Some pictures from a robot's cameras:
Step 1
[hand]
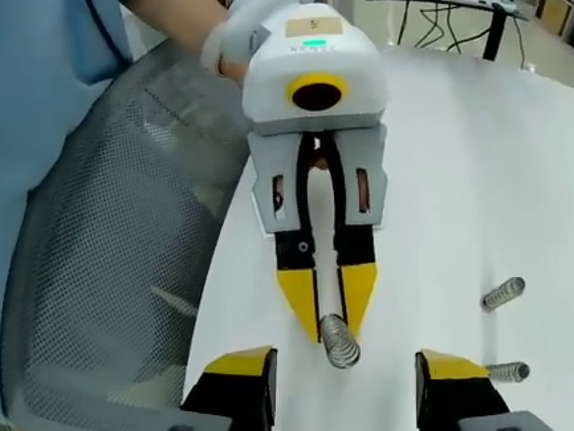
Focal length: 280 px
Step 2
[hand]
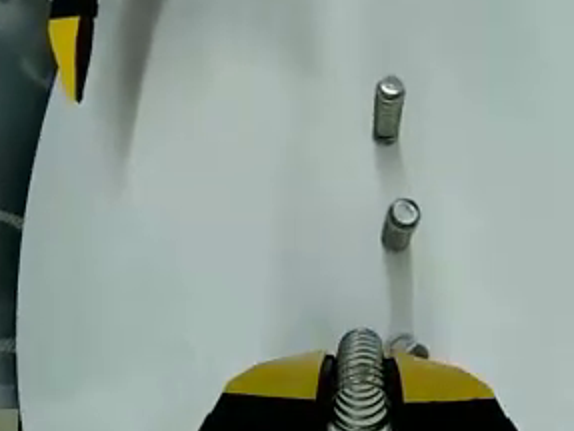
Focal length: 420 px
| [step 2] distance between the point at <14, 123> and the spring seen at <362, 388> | 0.360m. |
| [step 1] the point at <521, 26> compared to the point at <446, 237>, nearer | The point at <446, 237>. |
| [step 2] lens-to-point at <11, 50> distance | 0.312m. |
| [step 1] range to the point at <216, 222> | 0.344m. |
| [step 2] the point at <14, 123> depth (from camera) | 0.318m. |
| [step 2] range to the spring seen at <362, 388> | 0.107m. |
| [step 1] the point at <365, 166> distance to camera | 0.157m. |
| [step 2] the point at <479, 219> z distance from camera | 0.229m. |
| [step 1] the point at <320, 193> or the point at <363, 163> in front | The point at <363, 163>. |
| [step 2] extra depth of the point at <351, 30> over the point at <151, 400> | 0.044m. |
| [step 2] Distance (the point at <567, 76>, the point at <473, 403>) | 0.266m. |
